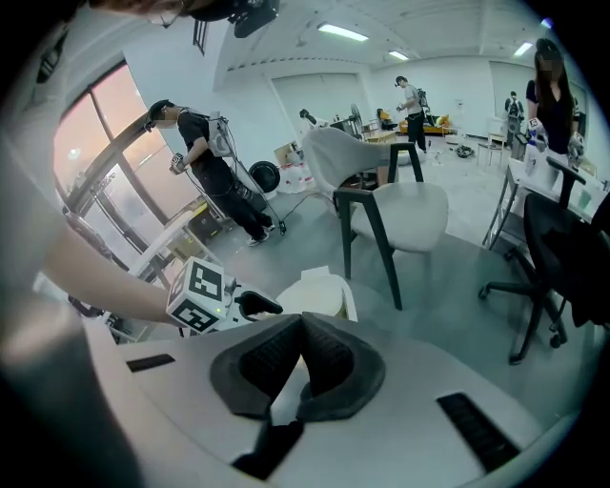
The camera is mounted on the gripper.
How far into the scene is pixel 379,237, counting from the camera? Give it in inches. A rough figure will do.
The distance between the lens and pixel 379,237 is 16 inches.
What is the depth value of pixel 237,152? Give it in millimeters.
Pixel 237,152 appears at a camera distance of 2395 millimeters.
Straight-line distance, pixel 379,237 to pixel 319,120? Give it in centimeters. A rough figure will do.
The direct distance between pixel 379,237 and pixel 319,120 works out to 275 centimeters.
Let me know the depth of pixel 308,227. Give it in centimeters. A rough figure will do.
Measured from the camera, pixel 308,227 is 150 centimeters away.
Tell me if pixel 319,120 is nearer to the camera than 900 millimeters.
no
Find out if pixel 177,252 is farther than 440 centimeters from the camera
no
